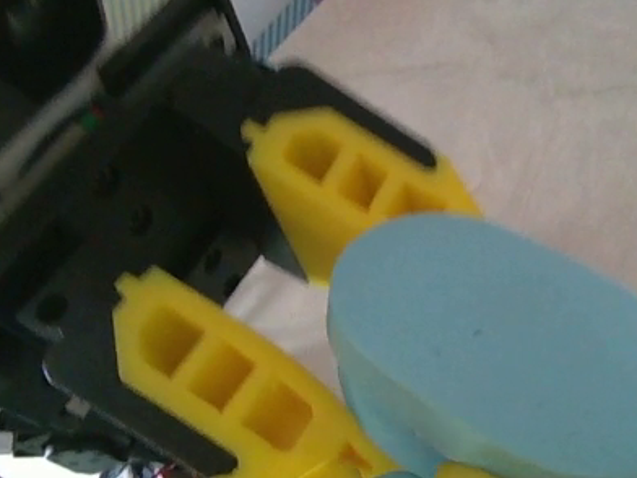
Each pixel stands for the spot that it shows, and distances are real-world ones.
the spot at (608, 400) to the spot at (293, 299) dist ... 0.42 m.
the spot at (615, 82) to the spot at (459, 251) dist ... 0.37 m.
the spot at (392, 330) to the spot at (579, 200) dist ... 0.34 m.
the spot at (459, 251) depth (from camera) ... 0.10 m.
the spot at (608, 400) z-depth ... 0.09 m.
